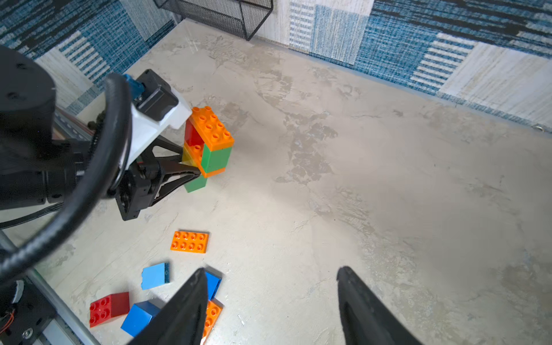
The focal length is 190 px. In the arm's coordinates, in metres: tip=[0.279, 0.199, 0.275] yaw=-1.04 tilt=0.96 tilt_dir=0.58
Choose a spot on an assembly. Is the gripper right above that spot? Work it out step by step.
Assembly: at (209, 143)
Going straight down, the gripper lands at: (284, 283)
Offset right in the picture ≈ -0.086 m
Offset up in the picture ≈ 0.141 m
Picture right, in the arm's axes = (cos(yaw), sin(yaw)) = (cos(-1.04), sin(-1.04)) = (0.506, -0.862)
Picture up, in the arm's axes = (-sin(yaw), cos(yaw)) = (0.862, 0.506)
Move = offset right · picture right + offset up · picture up = -0.086 · (0.506, -0.862) + 0.141 · (0.862, 0.506) = (0.078, 0.145) m
Goal = tip + move = (0.279, 0.199) + (0.078, 0.145) = (0.357, 0.344) m
Distance to move = √(0.078² + 0.145²) = 0.165 m
Lined up (within 0.02 m)? 0.165 ≥ 0.02, so no
